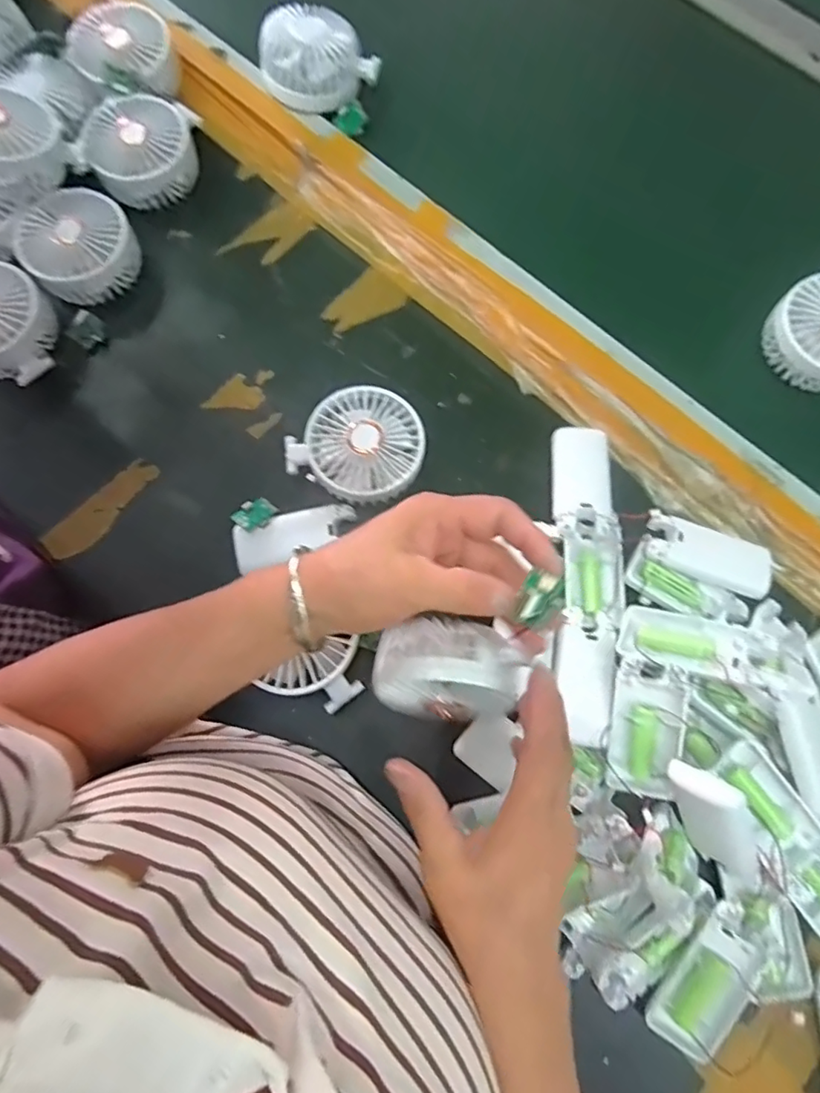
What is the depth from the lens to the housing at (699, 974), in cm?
35.7
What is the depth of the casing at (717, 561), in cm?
43.7
